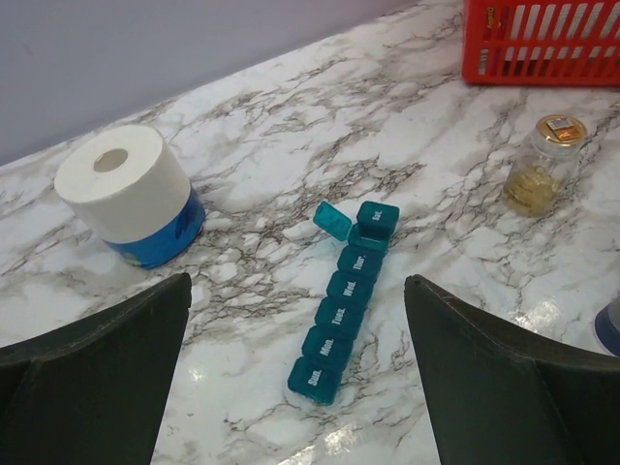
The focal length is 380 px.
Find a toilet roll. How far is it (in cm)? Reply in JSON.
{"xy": [123, 183], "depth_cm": 33.8}
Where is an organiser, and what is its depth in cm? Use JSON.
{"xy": [315, 377], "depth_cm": 30.5}
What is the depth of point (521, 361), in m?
0.067
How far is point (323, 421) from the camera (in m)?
0.307
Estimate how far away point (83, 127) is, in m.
0.580
